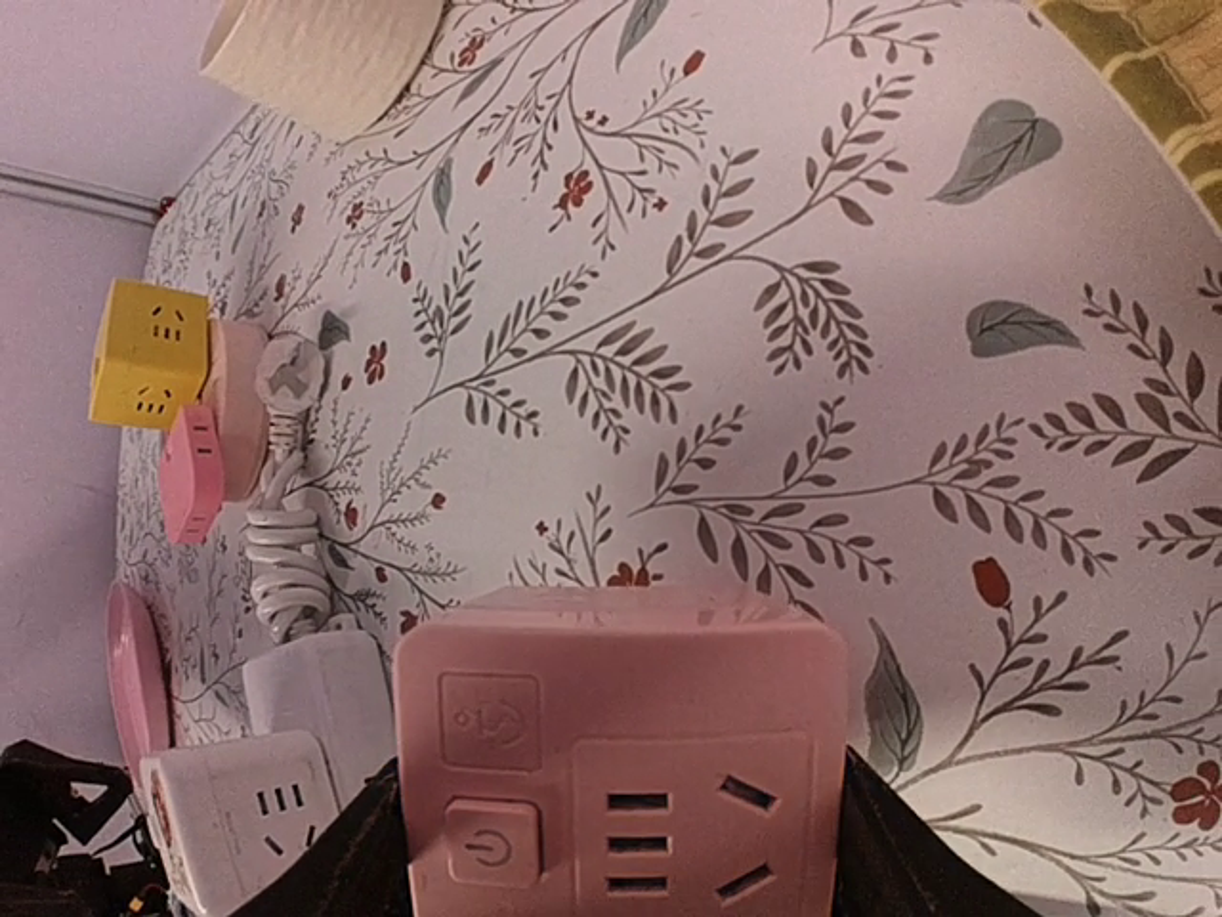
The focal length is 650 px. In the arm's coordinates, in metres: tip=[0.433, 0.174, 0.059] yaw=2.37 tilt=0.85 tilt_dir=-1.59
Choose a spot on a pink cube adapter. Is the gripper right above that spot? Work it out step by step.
Pink cube adapter: pixel (621, 765)
Going straight down, the gripper lands at: (622, 788)
Error right in the picture ≈ 0.011 m
Error up in the picture ≈ 0.011 m
Picture right, in the arm's axes = (cos(yaw), sin(yaw)) = (cos(2.37), sin(2.37)) = (-0.717, 0.697)
Picture up, in the arm's axes = (-sin(yaw), cos(yaw)) = (-0.697, -0.717)
Move = error right × picture right + error up × picture up = 0.011 × (-0.717, 0.697) + 0.011 × (-0.697, -0.717) = (-0.016, 0.000) m
New position = tip + move = (0.433, 0.174) + (-0.016, 0.000) = (0.417, 0.174) m
Length of the move = √((-0.016)² + 0.000²) = 0.016 m
Lined up (within 0.02 m)? 0.016 < 0.02, so yes
